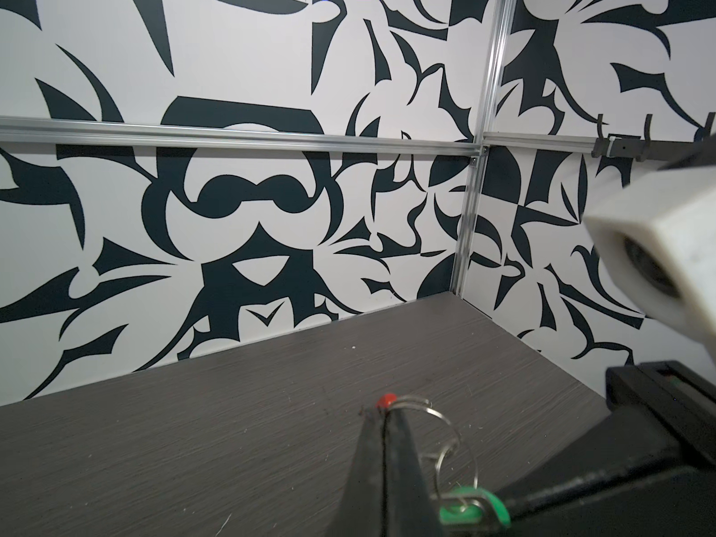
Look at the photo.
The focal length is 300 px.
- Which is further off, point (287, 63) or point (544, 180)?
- Point (544, 180)
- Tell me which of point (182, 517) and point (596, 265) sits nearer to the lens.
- Point (182, 517)
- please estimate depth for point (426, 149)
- Roughly 74.3 cm
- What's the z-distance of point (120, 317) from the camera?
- Roughly 60.4 cm
